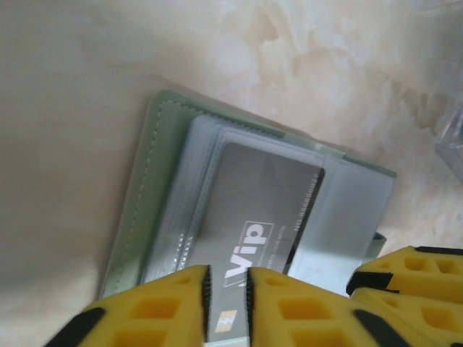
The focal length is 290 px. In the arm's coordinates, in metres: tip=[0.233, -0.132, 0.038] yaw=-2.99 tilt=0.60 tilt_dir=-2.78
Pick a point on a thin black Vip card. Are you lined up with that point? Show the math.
Thin black Vip card: pixel (262, 195)
Where the gripper would land if lowered straight down: (204, 254)
Gap right in the picture: about 0.025 m
Gap up in the picture: about 0.019 m
Picture right, in the arm's axes = (cos(yaw), sin(yaw)) = (cos(-2.99), sin(-2.99)) = (-0.989, -0.151)
Picture up, in the arm's axes = (-sin(yaw), cos(yaw)) = (0.151, -0.989)
Move = gap right * picture right + gap up * picture up = 0.025 * (-0.989, -0.151) + 0.019 * (0.151, -0.989) = (-0.022, -0.023) m
New position = tip + move = (0.233, -0.132) + (-0.022, -0.023) = (0.211, -0.155) m
Distance to move = sqrt((-0.022)^2 + (-0.023)^2) = 0.032 m
Lined up (within 0.02 m)? 0.032 >= 0.02, so no
